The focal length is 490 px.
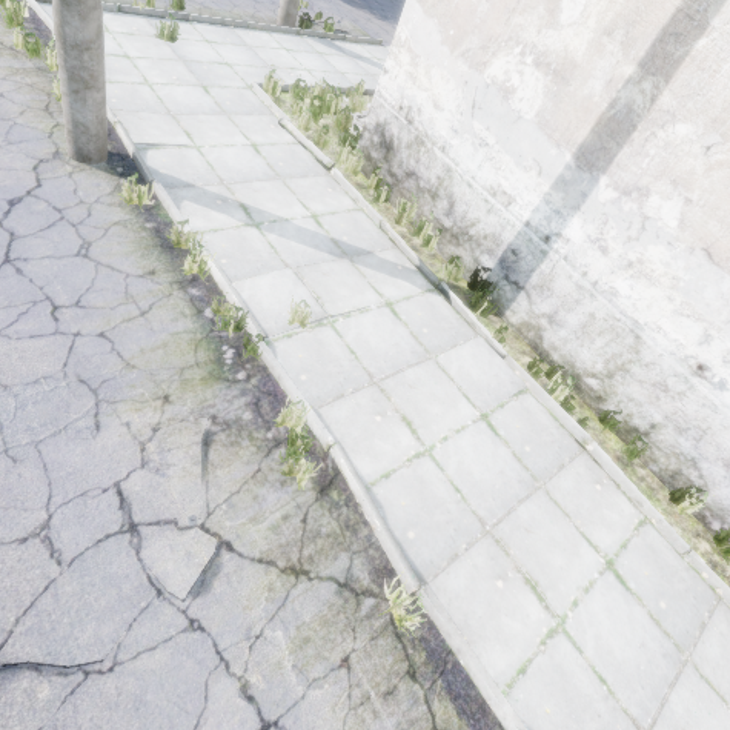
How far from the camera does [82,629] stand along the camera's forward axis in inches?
144

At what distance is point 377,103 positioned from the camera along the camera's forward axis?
801 centimetres

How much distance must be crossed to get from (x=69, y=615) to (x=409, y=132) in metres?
7.39

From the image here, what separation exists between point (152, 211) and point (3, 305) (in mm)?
2225

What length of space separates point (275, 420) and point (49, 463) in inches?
74.5

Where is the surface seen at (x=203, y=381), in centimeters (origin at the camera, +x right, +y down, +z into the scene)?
(-166, 15, 516)

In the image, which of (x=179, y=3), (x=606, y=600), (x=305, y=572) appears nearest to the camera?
(x=305, y=572)

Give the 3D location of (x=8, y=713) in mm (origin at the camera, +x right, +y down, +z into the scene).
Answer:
(-2206, 2135, 3335)

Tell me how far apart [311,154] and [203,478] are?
6.40 metres

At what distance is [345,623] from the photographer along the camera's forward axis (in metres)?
4.25

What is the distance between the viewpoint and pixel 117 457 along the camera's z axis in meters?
4.45

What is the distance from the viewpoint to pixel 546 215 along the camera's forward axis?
20.9ft

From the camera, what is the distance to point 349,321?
251 inches

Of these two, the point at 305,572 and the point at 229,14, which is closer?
the point at 305,572

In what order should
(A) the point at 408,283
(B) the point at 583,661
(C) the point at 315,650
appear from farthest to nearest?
(A) the point at 408,283
(B) the point at 583,661
(C) the point at 315,650

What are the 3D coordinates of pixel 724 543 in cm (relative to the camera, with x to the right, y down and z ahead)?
(427, 208, 597)

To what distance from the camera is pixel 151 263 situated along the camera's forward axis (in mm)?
5902

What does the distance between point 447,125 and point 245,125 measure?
3813 mm

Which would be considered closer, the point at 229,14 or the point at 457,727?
the point at 457,727

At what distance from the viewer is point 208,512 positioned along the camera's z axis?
4.42 meters

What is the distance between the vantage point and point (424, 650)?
4323mm

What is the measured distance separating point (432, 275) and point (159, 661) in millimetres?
5592

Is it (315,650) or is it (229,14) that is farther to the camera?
(229,14)
